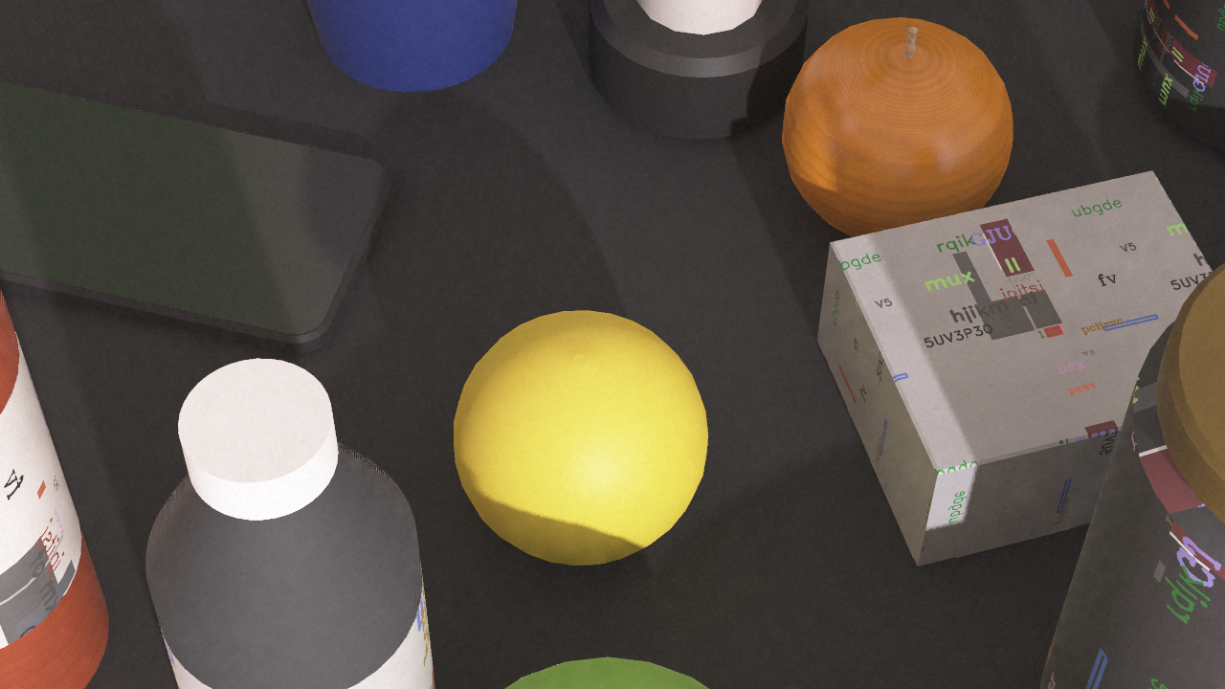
Prompt: The box located at column 1003, row 354 is how far from the camera? Don't use digits.
Response: Fifty-eight centimetres.

Prompt: What distance is the ball located at column 580, row 437 from the camera at? Don't use digits.
Response: Fifty-five centimetres.

Prompt: Tell me the distance from the viewpoint to pixel column 653, row 20. Don't use digits.
Response: Sixty-seven centimetres.

Prompt: Let me know the depth of pixel column 451, row 590. Don't use digits.
Response: Fifty-nine centimetres.

Prompt: Which is at less depth: the bottle located at column 284, row 546 or pixel column 554, row 389?
Response: The bottle located at column 284, row 546.

